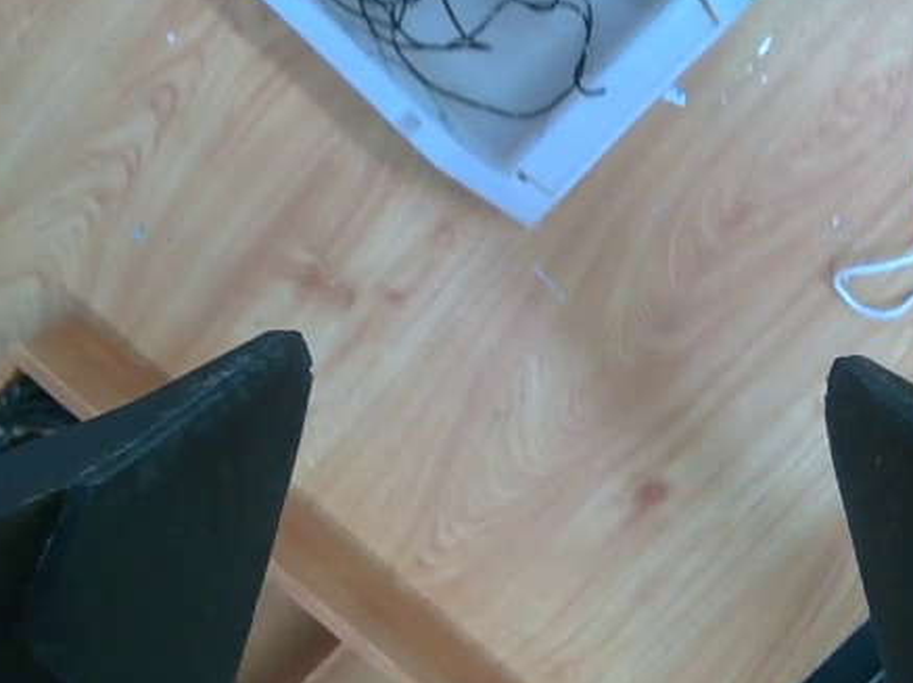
[request] State the lateral offset of the wooden organiser near (320,654) with respect to the gripper tips.
(A) right: 4.1 inches
(B) left: 4.1 inches
[reply] (B) left: 4.1 inches
[request] Advance the TCP 2 inches along its approach direction: would it remain short of the wooden organiser near (320,654)?
(A) Yes
(B) No
[reply] (B) No
